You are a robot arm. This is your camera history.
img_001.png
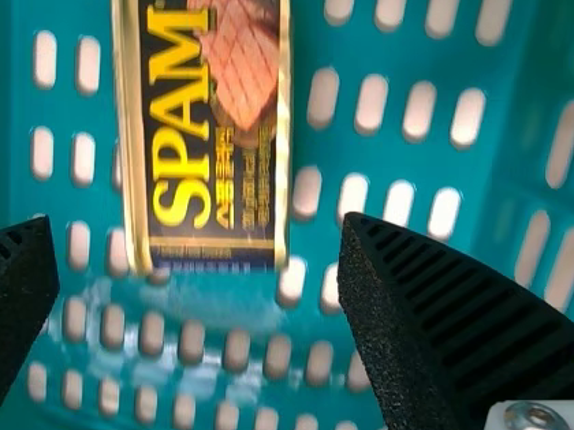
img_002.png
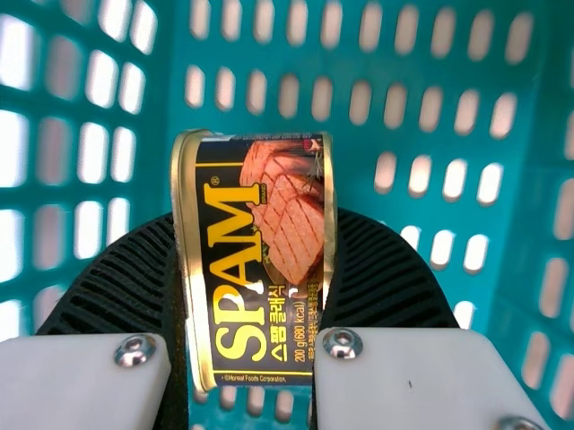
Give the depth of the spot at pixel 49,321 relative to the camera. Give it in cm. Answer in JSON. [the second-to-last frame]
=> {"answer_cm": 23.2}
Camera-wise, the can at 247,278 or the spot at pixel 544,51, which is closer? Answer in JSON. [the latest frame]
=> {"answer": "can at 247,278"}
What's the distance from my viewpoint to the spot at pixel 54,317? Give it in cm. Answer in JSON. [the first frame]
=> {"answer_cm": 23.1}
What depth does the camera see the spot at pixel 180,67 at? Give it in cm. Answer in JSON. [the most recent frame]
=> {"answer_cm": 19.5}
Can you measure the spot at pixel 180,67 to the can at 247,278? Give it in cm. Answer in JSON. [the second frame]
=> {"answer_cm": 14.2}
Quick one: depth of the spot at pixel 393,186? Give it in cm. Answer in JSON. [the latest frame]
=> {"answer_cm": 19.0}
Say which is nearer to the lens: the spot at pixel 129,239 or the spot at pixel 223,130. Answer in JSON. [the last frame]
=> {"answer": "spot at pixel 129,239"}
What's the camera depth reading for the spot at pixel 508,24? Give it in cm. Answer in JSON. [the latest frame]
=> {"answer_cm": 17.0}
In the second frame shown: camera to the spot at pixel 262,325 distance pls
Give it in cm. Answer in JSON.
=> {"answer_cm": 11.1}
